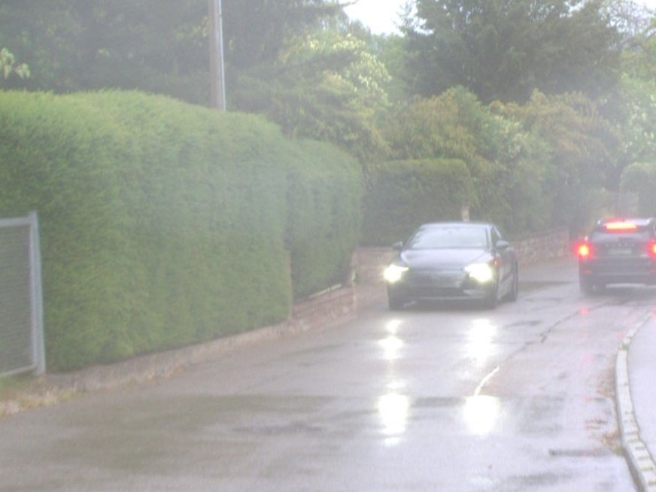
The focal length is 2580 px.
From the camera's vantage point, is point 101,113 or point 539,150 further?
point 539,150

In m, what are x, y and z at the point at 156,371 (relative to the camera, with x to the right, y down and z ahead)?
(-1.65, 1.20, 24.89)

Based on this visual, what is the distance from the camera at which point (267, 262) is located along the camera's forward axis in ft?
107

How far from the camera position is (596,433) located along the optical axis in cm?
1799

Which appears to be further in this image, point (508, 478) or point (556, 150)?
point (556, 150)

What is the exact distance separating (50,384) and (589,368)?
619cm

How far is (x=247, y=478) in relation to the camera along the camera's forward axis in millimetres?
15188

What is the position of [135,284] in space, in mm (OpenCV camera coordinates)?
(-1871, 374, 25145)

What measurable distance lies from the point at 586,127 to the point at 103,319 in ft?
133

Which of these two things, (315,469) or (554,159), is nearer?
(315,469)

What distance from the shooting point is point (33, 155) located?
23737mm

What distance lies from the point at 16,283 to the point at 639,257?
2705cm

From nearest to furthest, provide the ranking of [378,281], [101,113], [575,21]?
[101,113]
[378,281]
[575,21]

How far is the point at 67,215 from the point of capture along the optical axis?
78.5 feet

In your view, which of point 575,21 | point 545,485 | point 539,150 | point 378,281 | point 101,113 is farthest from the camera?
point 575,21

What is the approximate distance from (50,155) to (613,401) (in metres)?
5.93

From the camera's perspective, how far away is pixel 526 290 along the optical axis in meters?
44.3

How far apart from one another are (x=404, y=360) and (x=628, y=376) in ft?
10.4

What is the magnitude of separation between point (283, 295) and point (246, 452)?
1755 centimetres

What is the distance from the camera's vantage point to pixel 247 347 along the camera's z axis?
2894 cm

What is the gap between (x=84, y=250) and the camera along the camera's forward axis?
78.9 feet

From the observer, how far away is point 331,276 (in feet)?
128

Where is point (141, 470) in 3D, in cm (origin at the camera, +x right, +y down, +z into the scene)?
(-113, 134, 1551)
